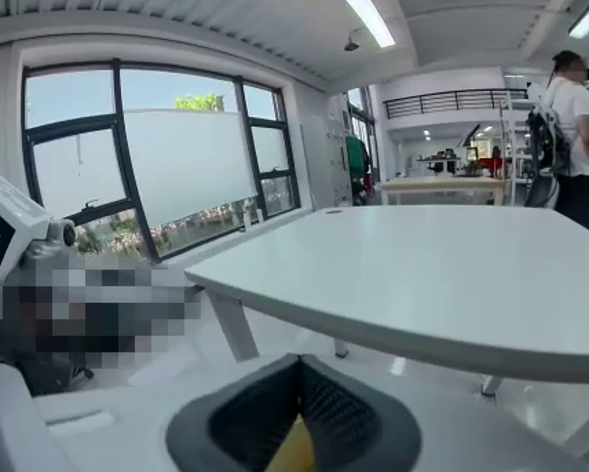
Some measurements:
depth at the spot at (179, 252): 6.9 feet
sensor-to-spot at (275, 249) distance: 1.4 feet
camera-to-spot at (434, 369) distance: 2.3 feet
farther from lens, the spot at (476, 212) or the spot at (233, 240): the spot at (233, 240)
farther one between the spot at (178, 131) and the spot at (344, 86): the spot at (344, 86)
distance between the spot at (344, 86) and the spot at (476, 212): 13.8 feet
